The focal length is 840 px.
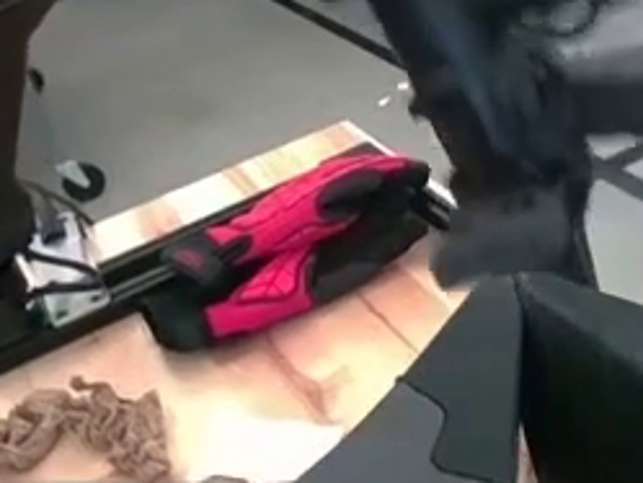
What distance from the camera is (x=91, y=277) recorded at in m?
0.801

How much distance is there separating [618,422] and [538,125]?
1.070ft

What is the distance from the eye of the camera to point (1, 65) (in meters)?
0.542

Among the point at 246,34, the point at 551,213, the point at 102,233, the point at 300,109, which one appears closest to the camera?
the point at 551,213

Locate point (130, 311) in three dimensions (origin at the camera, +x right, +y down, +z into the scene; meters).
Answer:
(-0.166, 0.060, 0.780)

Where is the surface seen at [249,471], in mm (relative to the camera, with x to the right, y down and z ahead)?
(-46, 153, 591)

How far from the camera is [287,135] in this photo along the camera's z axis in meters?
2.856

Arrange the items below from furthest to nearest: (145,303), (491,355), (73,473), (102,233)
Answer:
(102,233) > (145,303) > (73,473) > (491,355)

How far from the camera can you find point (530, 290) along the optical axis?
9.5 centimetres

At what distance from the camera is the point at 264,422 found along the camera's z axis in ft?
2.064

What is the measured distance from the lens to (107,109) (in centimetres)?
340.2

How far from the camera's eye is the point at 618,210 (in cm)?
203.6

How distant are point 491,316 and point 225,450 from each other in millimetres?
549

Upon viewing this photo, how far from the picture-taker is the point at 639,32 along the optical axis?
2.864m

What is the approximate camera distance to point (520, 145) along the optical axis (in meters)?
0.374

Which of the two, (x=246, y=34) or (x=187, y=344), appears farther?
(x=246, y=34)

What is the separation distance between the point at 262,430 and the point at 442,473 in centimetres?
57.3

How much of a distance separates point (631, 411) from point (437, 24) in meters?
0.311

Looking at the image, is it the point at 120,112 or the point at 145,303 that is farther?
the point at 120,112

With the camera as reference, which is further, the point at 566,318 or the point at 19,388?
the point at 19,388

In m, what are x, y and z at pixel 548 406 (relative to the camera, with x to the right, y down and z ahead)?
(0.020, 0.015, 0.074)

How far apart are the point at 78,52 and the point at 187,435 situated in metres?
3.768

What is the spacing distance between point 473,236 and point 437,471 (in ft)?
0.975
